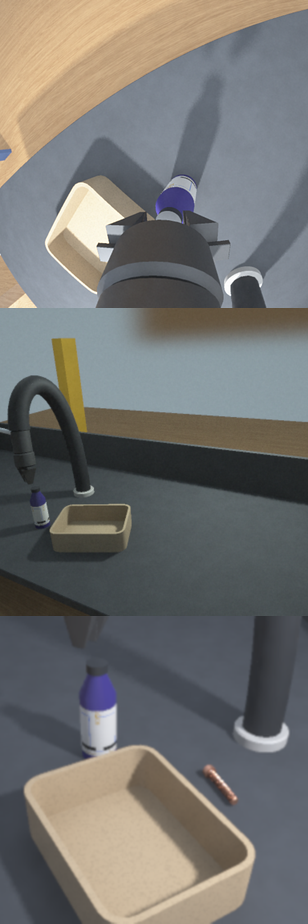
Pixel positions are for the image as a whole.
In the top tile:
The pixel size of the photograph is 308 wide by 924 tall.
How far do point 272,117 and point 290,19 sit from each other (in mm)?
242

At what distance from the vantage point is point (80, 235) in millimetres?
429

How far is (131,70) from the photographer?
1.015m

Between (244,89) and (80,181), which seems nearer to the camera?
(244,89)

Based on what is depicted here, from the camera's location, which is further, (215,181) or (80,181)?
(80,181)

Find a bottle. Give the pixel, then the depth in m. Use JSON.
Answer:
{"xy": [176, 198], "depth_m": 0.234}

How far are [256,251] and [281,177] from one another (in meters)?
0.169

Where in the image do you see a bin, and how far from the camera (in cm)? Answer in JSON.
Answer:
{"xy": [88, 227], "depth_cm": 41.9}

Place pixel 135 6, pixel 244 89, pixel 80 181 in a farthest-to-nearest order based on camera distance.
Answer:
pixel 135 6
pixel 80 181
pixel 244 89

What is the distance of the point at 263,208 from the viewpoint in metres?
0.318

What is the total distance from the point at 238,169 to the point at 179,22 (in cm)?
99.6

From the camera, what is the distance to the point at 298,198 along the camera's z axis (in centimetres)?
29.7

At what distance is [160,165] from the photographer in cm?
36.3

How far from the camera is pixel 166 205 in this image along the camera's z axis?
0.225m

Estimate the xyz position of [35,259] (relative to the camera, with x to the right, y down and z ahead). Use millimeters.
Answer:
(-423, 361, 506)

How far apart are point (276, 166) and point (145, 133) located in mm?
261

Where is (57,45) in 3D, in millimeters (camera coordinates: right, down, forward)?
(-739, -802, 1143)

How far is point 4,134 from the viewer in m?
1.365

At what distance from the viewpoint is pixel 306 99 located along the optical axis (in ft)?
0.907
